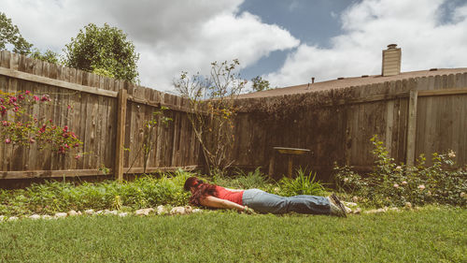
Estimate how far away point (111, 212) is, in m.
3.496
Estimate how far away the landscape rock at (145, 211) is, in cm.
348.8
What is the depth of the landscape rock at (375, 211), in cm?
376.6
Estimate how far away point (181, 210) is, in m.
3.631
